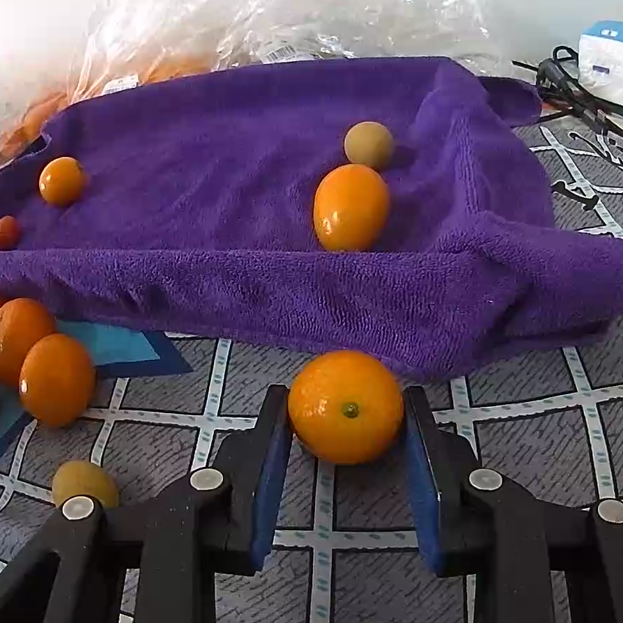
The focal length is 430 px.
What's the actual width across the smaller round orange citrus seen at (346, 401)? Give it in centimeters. 2.9cm
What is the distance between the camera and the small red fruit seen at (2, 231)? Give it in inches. 8.3in
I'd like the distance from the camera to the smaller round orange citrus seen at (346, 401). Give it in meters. 0.100m
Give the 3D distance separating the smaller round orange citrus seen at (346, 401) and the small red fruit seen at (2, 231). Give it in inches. 10.1in
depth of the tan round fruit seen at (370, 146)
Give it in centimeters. 20.9cm
